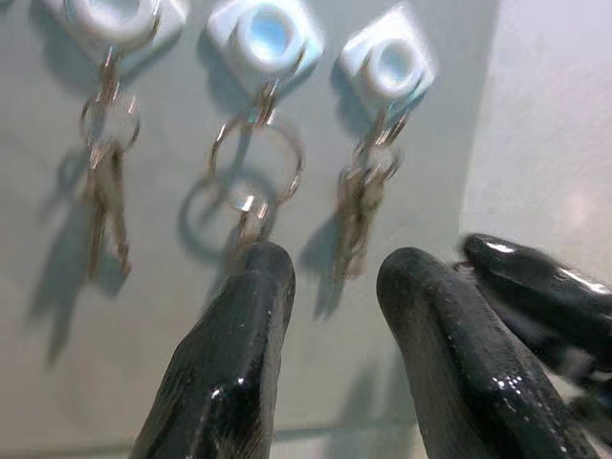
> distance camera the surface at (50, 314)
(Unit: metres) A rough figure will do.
In camera coordinates, the surface at (50, 314) has a depth of 0.17 metres.
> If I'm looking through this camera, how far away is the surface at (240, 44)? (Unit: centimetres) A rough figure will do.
The surface at (240, 44) sits 16 centimetres from the camera.
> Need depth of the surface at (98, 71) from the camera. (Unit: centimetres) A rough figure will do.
The camera sees the surface at (98, 71) at a depth of 15 centimetres.
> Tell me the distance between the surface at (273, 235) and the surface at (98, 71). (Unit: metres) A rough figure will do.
From the surface at (273, 235) to the surface at (98, 71) it is 0.10 metres.
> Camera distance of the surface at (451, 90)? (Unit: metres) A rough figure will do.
The surface at (451, 90) sits 0.21 metres from the camera.
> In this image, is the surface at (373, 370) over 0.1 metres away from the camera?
yes
